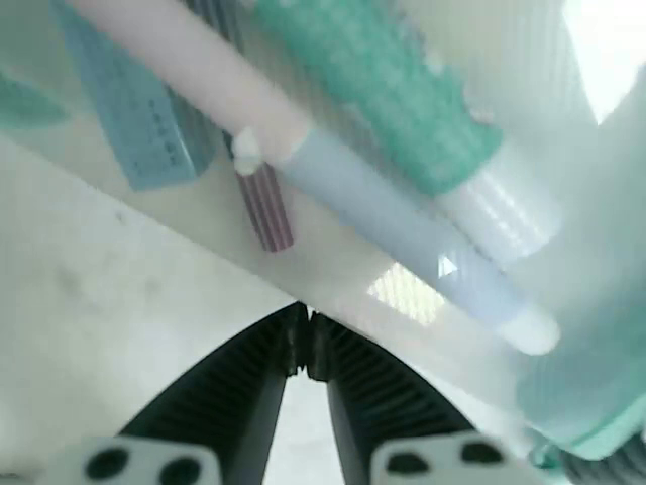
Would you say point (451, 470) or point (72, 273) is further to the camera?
point (72, 273)

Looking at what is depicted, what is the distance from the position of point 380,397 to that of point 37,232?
113mm

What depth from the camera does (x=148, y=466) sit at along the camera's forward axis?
0.234 feet

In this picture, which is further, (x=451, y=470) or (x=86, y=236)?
(x=86, y=236)

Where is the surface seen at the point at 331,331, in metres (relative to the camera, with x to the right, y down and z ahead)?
(-0.001, 0.023, 0.117)

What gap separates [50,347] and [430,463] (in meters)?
0.149

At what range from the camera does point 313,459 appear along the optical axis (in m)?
0.173

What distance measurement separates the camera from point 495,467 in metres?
0.073

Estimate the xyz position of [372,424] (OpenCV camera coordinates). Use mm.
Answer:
(7, 34, 84)

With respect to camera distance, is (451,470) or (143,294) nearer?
(451,470)

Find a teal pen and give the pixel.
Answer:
(404, 100)

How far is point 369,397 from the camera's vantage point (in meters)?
0.092

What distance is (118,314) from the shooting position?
15.0 cm

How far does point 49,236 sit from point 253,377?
0.083 meters

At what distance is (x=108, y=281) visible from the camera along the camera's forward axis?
143 millimetres

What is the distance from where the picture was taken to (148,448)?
7.5 centimetres

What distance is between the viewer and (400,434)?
0.082 metres

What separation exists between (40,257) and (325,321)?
0.092m
